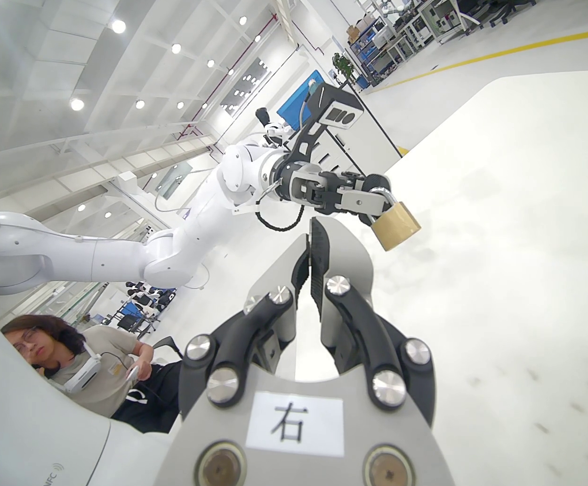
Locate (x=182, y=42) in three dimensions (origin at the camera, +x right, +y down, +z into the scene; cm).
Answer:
(-197.1, -354.0, 355.3)

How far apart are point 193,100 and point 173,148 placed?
1.238 metres

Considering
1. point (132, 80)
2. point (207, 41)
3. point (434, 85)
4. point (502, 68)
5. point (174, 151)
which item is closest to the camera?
point (502, 68)

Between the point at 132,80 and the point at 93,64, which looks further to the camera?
the point at 132,80

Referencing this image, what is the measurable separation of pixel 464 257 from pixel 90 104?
478.1 cm

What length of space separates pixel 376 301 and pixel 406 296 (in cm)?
4.5

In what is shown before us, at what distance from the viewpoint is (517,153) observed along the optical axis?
26.9 centimetres

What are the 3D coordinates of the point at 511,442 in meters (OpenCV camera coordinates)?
(0.143, 0.132, 0.134)

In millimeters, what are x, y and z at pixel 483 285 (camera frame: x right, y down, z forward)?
(185, 41, 214)

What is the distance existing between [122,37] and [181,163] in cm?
281.6

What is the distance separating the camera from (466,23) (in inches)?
108.01

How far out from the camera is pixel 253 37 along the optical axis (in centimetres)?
485.3

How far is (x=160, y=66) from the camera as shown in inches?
140.42

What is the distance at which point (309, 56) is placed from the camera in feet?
16.346

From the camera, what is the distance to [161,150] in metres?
5.016

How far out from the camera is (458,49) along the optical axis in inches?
107.53

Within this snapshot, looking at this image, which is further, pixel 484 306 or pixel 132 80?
pixel 132 80

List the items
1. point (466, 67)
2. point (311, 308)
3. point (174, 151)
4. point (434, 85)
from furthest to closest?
point (174, 151)
point (434, 85)
point (466, 67)
point (311, 308)

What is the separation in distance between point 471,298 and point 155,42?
489.6 centimetres

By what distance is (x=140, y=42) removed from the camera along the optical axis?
295.6cm

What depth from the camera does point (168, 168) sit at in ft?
17.020

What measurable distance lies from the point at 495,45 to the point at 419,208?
3.204 meters

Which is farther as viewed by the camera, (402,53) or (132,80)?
(402,53)
